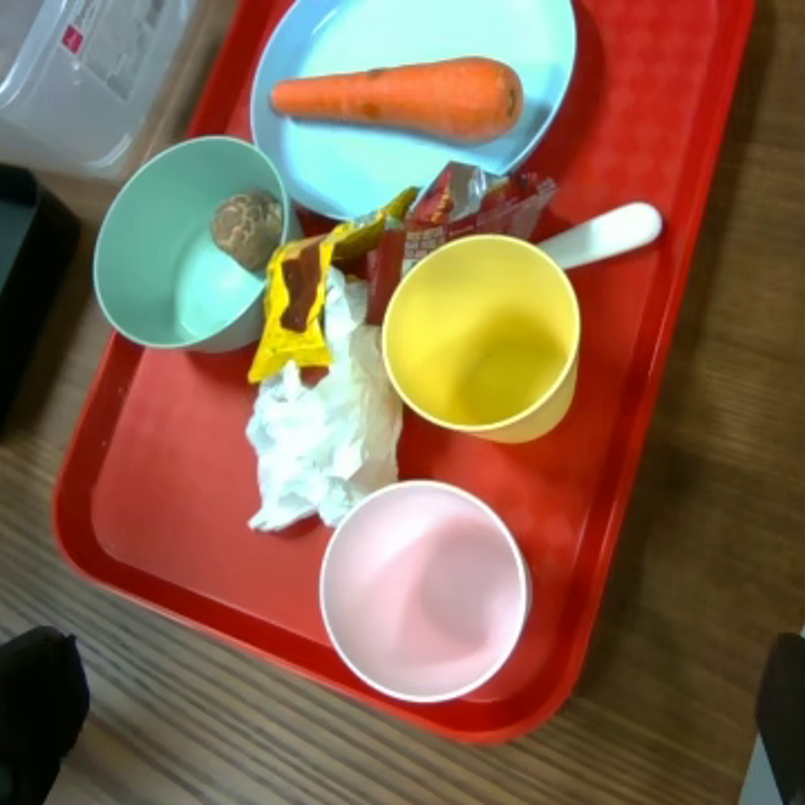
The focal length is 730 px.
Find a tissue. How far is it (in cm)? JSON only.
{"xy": [323, 428], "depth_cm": 31.7}
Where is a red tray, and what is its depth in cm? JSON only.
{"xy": [155, 504], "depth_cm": 40.0}
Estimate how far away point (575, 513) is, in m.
0.33
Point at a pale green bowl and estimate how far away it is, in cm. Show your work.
Pixel: (180, 298)
Opposite edges: (155, 345), (237, 139)
Size in pixels = √((237 − 155)² + (345 − 139)²) = 222 px
Actual size ≈ 12.1 cm
Depth = focal length × actual size / size in pixels = 730 × 12.1 / 222 = 39.8 cm
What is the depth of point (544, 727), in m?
0.31
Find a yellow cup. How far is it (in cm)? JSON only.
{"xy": [481, 314], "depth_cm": 31.8}
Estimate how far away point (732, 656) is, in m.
0.30
